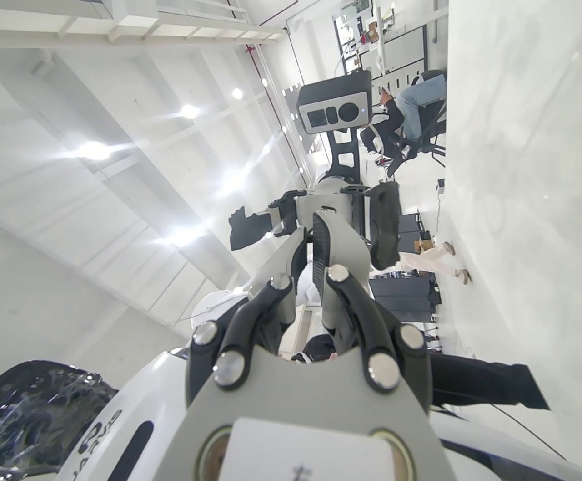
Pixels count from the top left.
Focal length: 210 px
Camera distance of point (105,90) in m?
3.40 m
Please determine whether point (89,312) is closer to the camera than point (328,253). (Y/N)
N
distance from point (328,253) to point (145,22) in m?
5.73 m
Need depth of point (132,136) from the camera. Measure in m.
3.65 m
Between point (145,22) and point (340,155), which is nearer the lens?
point (340,155)
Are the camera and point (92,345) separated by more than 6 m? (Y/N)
N
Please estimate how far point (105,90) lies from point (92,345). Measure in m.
4.13 m
